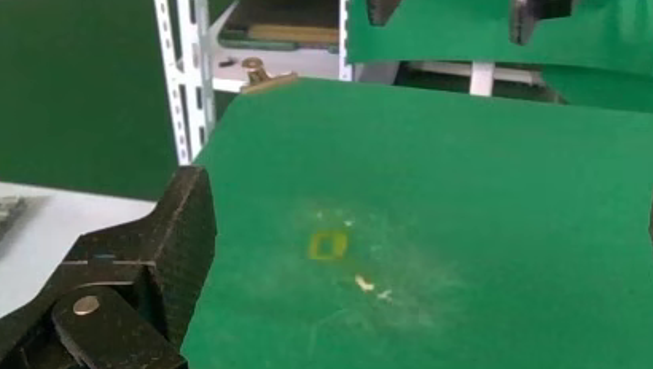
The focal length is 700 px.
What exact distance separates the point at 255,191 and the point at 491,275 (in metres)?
0.23

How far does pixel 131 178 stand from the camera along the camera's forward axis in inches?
77.19

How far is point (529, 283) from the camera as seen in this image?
0.56 meters

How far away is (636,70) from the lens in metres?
1.26

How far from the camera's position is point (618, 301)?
54.7 cm

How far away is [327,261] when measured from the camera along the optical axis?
582mm

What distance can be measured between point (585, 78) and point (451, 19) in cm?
29.6

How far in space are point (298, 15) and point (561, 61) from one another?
0.71m

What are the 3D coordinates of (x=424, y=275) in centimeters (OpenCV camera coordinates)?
(8.1, 7.4, 56.9)

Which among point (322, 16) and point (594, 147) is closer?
point (594, 147)

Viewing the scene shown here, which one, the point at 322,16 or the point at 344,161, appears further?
the point at 322,16

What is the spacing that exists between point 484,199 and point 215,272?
0.26 metres

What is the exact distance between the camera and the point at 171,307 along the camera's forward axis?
13.1cm

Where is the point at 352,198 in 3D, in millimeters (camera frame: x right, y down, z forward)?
(25, 12, 646)

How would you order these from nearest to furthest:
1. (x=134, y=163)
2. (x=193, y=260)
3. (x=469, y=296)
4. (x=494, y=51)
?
1. (x=193, y=260)
2. (x=469, y=296)
3. (x=494, y=51)
4. (x=134, y=163)

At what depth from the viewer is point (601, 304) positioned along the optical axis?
545 millimetres

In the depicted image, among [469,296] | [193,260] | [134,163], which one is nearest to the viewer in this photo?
[193,260]

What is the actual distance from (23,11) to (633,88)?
2.34m

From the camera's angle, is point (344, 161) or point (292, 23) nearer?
point (344, 161)

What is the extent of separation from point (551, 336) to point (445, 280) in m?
0.09

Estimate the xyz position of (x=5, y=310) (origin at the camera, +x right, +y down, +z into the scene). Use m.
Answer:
(-0.287, 0.113, 0.654)

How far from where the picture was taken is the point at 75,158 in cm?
202.4

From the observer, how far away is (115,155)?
2.04 metres
